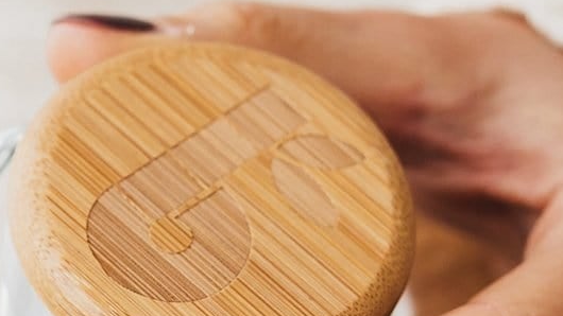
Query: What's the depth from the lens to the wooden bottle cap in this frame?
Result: 12.2 inches
